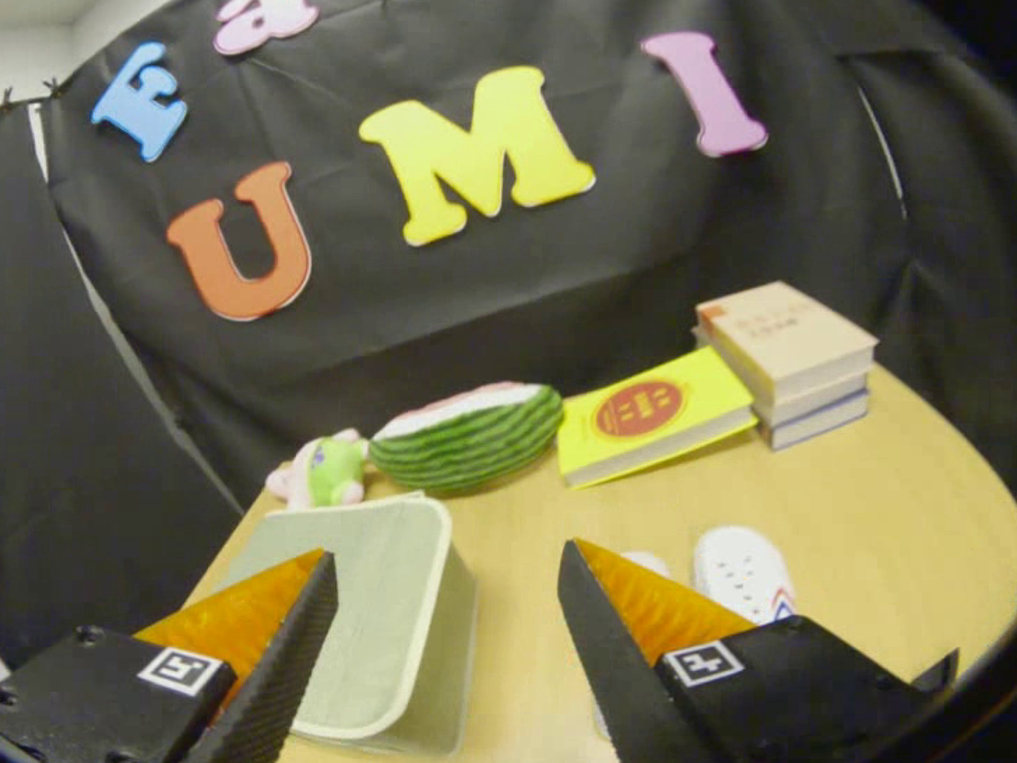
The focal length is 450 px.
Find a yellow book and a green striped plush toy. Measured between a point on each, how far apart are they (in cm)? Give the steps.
Yellow book: pixel (650, 418), depth ≈ 56.4 cm
Green striped plush toy: pixel (477, 435), depth ≈ 59.2 cm
Difference across the image ≈ 23.8 cm
Depth difference = 59.2 - 56.4 = 2.8 cm
Total distance = √(difference across the image² + depth difference²) = √(23.8² + 2.8²) = 24.0 cm
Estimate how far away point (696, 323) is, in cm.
73.3
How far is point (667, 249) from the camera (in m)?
0.685
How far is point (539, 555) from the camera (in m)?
0.485
